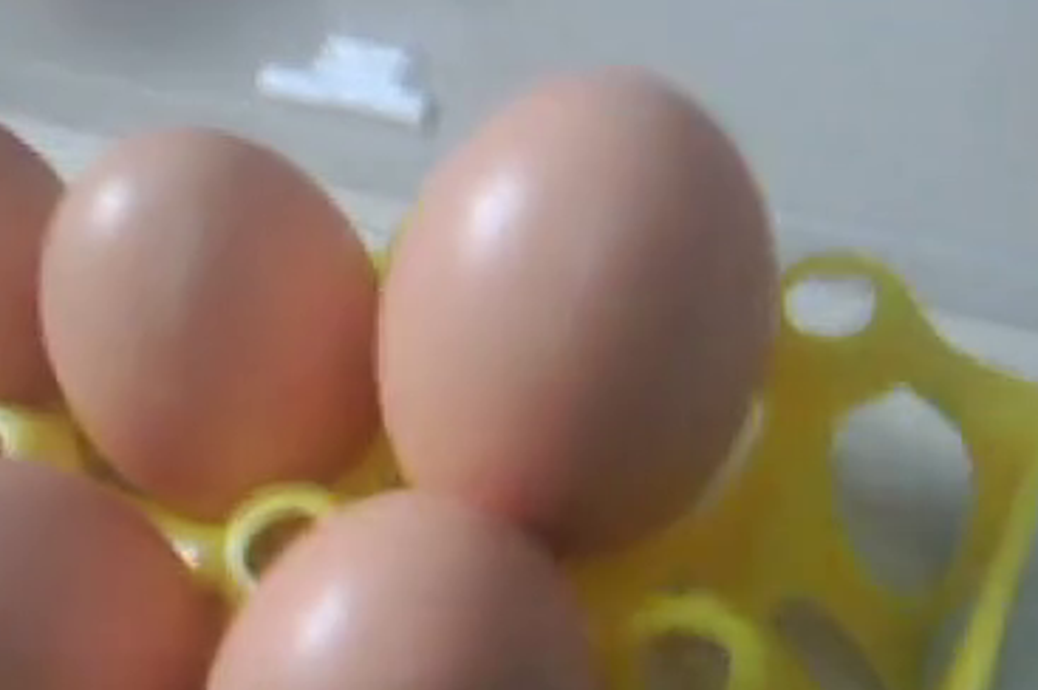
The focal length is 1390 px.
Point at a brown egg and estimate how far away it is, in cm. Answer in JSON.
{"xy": [210, 281], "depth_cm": 15.7}
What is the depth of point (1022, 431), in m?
0.163
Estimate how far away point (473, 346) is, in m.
0.128
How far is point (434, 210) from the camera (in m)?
0.136
